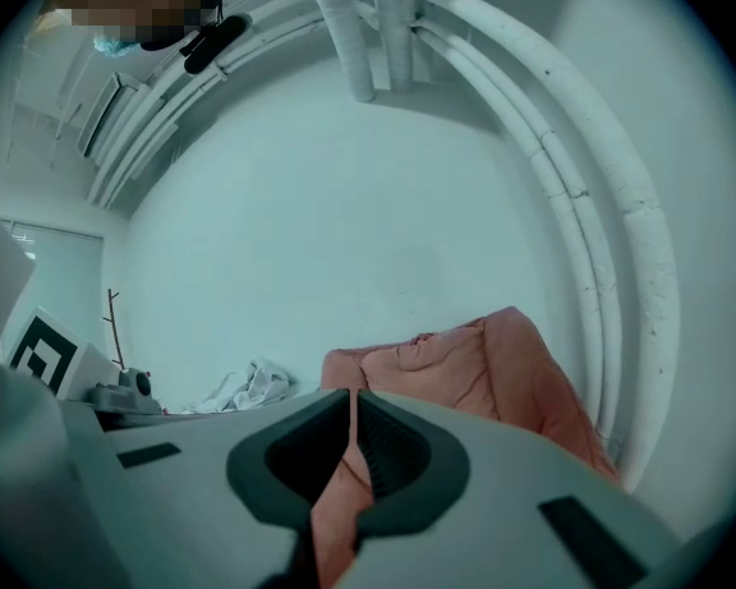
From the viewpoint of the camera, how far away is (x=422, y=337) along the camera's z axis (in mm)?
573

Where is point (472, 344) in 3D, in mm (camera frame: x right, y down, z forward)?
(289, 136, 494)

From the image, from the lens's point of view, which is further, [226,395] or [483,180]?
[483,180]

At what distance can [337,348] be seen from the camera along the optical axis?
2.295ft

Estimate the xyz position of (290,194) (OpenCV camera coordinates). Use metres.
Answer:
(-0.338, -0.445, 0.763)

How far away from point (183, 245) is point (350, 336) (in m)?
1.20

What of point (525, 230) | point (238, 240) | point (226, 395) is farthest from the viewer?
point (238, 240)

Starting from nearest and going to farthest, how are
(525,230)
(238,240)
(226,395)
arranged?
(226,395)
(525,230)
(238,240)

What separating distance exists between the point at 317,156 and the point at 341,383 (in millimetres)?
929

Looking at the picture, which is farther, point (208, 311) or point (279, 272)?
point (208, 311)

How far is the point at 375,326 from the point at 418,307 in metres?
0.17

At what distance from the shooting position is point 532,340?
387 mm

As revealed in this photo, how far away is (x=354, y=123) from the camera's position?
732mm

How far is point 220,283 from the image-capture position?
810mm

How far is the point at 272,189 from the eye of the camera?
78.0cm

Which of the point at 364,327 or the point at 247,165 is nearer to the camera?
the point at 364,327

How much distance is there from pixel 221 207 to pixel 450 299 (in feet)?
3.93

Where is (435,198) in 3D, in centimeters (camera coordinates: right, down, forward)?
(25.2, -35.6, 66.3)

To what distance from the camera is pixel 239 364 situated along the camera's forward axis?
0.77 metres

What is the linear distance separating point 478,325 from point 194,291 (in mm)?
1337

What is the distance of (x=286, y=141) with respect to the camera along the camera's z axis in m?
0.79

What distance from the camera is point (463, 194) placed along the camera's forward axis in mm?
645

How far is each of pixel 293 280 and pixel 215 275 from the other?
1.593 ft
